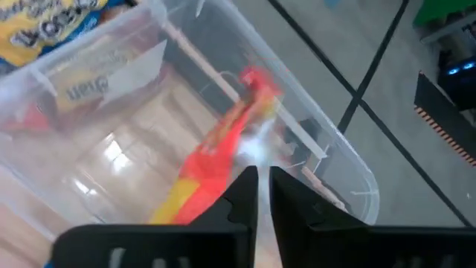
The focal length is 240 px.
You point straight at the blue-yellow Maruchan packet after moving eighteen centimetres to the left and seven centimetres up.
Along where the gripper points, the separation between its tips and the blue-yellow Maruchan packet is thirteen centimetres.
